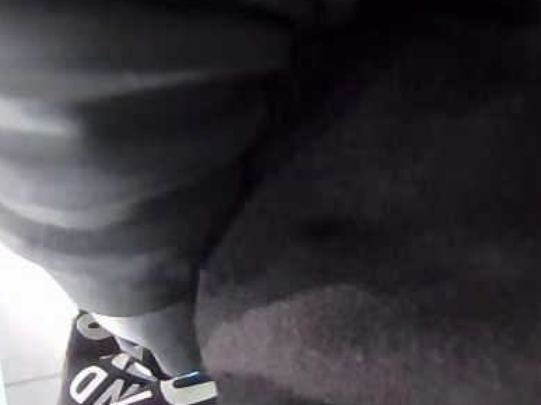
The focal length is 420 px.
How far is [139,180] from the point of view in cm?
9.4

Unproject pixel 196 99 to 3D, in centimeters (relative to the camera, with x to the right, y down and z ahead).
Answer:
(-1.4, -1.9, 8.7)

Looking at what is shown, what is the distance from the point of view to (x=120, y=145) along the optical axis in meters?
0.083

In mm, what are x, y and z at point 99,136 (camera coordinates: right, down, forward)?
(-30, -11, 81)

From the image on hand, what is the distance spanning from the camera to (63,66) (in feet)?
0.246

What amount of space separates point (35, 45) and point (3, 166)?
0.092 ft

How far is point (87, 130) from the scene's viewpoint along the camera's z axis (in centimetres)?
8.5

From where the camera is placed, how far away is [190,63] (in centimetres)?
7.6

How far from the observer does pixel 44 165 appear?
0.283 ft

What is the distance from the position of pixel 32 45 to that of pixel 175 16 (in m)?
0.022

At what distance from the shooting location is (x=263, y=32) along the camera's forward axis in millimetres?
93

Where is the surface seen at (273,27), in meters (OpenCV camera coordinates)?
(0.001, -0.035, 0.091)

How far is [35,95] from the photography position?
78 mm

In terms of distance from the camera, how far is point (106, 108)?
76 mm
